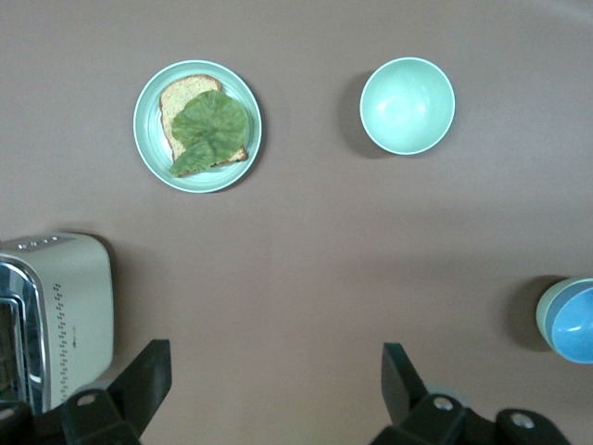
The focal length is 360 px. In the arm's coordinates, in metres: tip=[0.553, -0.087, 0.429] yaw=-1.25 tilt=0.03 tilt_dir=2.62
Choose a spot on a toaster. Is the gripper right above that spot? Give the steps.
Toaster: pixel (55, 314)
Spot straight below the gripper: (299, 235)
Error right in the image: about -0.316 m
Error up in the image: about -0.077 m
Image right, in the arm's axes = (cos(yaw), sin(yaw)) = (cos(-1.25), sin(-1.25)) = (0.315, -0.949)
Image up, in the arm's axes = (-sin(yaw), cos(yaw)) = (0.949, 0.315)
Move = error right * image right + error up * image up = -0.316 * (0.315, -0.949) + (-0.077) * (0.949, 0.315) = (-0.173, 0.276) m
Goal = tip + move = (0.553, -0.087) + (-0.173, 0.276) = (0.380, 0.189) m
Length of the move = sqrt((-0.173)^2 + 0.276^2) = 0.326 m
Lined up (within 0.02 m)? 0.326 >= 0.02, so no
